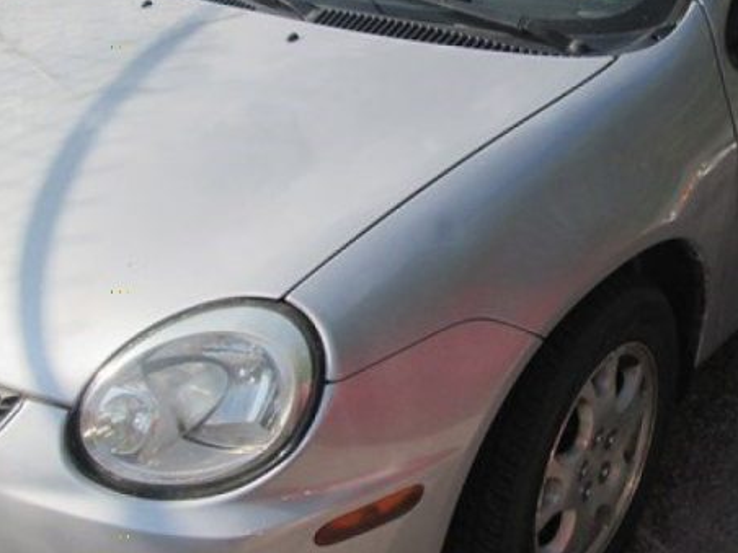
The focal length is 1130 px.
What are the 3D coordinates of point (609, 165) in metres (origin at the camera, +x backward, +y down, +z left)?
(-1.99, -0.20, -0.43)

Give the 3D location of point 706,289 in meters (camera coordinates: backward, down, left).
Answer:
(-2.34, 0.03, -0.71)

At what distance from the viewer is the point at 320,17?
7.97 feet

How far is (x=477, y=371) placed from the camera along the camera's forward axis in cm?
175

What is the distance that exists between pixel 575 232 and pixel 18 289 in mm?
902

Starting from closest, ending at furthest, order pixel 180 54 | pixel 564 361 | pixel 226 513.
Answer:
pixel 226 513 < pixel 564 361 < pixel 180 54

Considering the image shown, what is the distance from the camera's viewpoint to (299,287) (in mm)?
1677

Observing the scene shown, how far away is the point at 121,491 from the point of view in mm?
1624

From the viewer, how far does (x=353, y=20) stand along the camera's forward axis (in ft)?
7.87

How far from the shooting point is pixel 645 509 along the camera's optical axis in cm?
250

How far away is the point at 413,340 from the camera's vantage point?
1.68 m

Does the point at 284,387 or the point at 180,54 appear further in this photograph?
the point at 180,54

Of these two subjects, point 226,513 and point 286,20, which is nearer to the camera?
point 226,513

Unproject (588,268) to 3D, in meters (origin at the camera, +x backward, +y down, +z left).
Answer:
(-1.91, -0.01, -0.37)

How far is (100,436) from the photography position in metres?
1.65

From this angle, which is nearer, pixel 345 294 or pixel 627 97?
pixel 345 294

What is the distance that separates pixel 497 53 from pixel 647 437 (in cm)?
85

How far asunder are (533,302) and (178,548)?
26.0 inches

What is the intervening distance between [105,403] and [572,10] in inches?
50.5

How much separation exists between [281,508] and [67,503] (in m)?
0.30

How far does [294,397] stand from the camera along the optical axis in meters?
1.62

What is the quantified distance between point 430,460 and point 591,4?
3.64ft

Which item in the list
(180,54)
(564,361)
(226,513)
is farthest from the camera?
(180,54)
